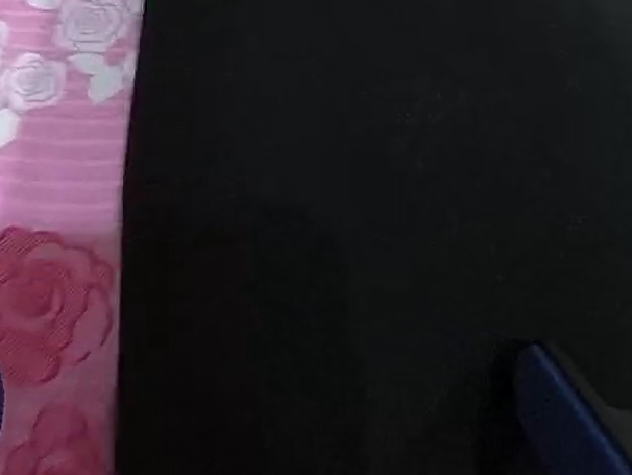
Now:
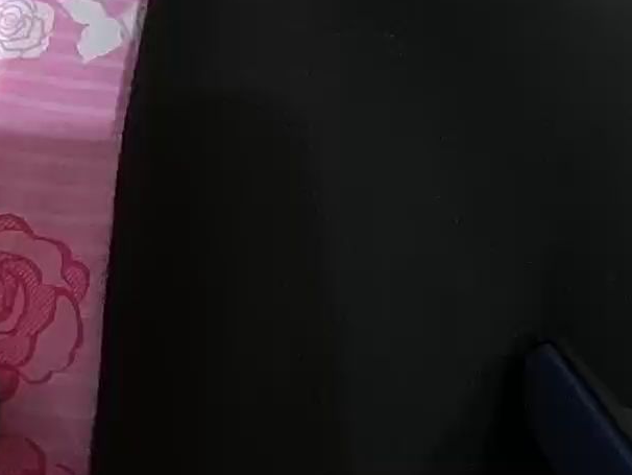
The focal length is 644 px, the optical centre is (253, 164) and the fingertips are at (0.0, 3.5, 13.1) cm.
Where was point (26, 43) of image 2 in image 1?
[45, 94]
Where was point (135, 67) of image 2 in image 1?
[135, 104]
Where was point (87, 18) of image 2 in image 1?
[92, 69]
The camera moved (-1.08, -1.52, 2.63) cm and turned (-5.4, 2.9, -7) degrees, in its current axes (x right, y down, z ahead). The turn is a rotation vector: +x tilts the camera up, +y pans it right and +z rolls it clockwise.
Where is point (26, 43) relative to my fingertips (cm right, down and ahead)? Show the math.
In image 1: (45, 94)
Lens distortion: significant, but it mostly cancels in the depth
Corrected for the turn = (45, 94) rotated by (5.4, -2.9, 7) degrees = (19, 2)
Parallax in y = 2 − 43 = -41 px
Pixels from centre = 2 − 164 = -162 px
Depth = (focal length × move down − pixels from centre × move ahead) ÷ parallax = (644 × (-1.52) − (-162) × 2.63) ÷ (-41) = (-978.88 − (-426.06)) ÷ (-41) = -552.82 ÷ (-41) = 13.5 cm
Right of the camera ≈ -5.0 cm
Down from the camera ≈ -2.7 cm
Offset = (right, down, depth) − fingertips = (-5.0, -2.7, 13.5) − (0.0, 3.5, 13.1) = (-5.0, -6.2, 0.4) cm
Would the fingertips close on that exact spot? no
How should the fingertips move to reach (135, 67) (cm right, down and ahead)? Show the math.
In image 1: (135, 104)
Lens distortion: small
Corrected for the turn = (135, 104) rotated by (5.4, -2.9, 7) degrees = (111, 25)
Parallax in y = 25 − 67 = -42 px
Pixels from centre = 25 − 164 = -139 px
Depth = (focal length × move down − pixels from centre × move ahead) ÷ parallax = (644 × (-1.52) − (-139) × 2.63) ÷ (-42) = (-978.88 − (-365.57)) ÷ (-42) = -613.31 ÷ (-42) = 14.6 cm
Right of the camera = (x − centre x) × depth ÷ focal length = (135 − 253) × 14.6 ÷ 644 = -2.7 cm
Down from the camera = (y − centre y) × depth ÷ focal length = (67 − 164) × 14.6 ÷ 644 = -2.2 cm
Offset = (right, down, depth) − fingertips = (-2.7, -2.2, 14.6) − (0.0, 3.5, 13.1) = (-2.7, -5.7, 1.5) cm
Would the fingertips close on that exact spot? no
